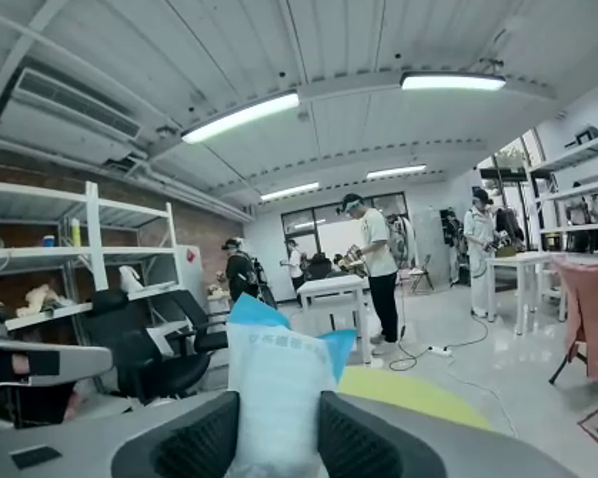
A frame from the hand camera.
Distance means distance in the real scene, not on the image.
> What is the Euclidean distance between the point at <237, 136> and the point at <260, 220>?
About 2.96 m
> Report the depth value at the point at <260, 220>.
About 5.93 m
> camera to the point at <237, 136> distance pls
About 3.18 m
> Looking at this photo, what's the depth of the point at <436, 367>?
About 1.52 m
